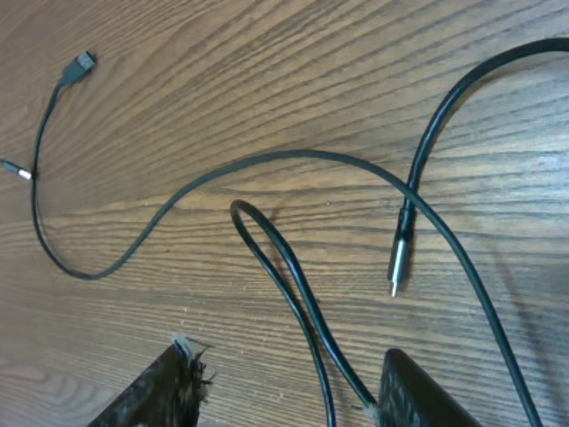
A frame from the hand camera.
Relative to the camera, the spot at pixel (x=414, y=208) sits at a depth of 224mm.
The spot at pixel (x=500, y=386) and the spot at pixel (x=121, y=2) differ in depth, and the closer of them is the spot at pixel (x=500, y=386).
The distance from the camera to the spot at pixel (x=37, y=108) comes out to 476mm.
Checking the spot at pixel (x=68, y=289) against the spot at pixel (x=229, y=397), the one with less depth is the spot at pixel (x=229, y=397).
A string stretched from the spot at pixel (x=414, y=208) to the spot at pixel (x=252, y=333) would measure 139mm.
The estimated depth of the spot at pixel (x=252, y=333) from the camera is 301mm.
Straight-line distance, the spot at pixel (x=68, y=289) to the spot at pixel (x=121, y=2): 270mm.
